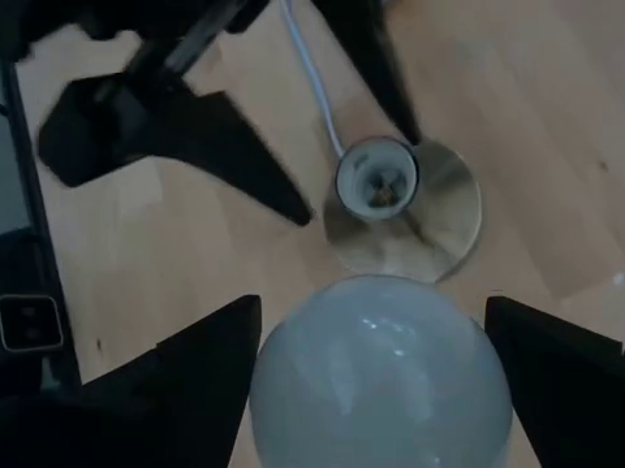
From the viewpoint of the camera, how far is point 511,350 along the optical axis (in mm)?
91

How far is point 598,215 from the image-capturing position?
0.231m

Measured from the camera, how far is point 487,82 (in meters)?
0.265

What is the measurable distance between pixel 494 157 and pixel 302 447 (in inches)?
8.94

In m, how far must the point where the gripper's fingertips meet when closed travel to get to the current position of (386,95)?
0.080

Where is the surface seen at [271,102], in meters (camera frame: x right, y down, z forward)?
(-0.030, -0.099, 0.320)

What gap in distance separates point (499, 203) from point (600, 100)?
0.083 m

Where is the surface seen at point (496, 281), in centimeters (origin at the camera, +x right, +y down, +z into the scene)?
(10.8, 2.8, 24.4)

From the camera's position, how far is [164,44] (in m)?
0.160

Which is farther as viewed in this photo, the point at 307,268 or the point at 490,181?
the point at 307,268

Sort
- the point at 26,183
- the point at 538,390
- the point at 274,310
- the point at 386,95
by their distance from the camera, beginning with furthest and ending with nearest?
the point at 26,183 → the point at 274,310 → the point at 386,95 → the point at 538,390

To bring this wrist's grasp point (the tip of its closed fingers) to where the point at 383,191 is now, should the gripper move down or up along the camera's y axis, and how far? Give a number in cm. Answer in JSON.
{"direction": "up", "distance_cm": 4.0}

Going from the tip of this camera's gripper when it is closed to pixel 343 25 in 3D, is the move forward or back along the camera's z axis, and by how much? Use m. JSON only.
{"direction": "forward", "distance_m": 0.031}

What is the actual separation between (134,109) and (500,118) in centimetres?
20.8

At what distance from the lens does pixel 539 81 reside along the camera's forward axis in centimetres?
25.4

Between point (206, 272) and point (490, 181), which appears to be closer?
point (490, 181)

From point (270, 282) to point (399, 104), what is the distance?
0.176 m

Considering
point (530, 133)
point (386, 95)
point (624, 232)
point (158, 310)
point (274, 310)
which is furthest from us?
point (158, 310)

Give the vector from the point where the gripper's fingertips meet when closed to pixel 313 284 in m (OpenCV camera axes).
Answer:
(-0.015, 0.014, 0.176)

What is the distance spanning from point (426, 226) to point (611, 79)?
13.7 centimetres

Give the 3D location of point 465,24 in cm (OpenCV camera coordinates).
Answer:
(10.2, -14.0, 27.6)

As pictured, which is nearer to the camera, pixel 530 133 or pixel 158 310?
pixel 530 133

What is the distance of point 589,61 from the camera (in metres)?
0.245

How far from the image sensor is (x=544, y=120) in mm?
249

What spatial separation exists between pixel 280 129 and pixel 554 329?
262 millimetres

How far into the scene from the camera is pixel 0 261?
34.9 cm

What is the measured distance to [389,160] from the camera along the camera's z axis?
0.671 feet
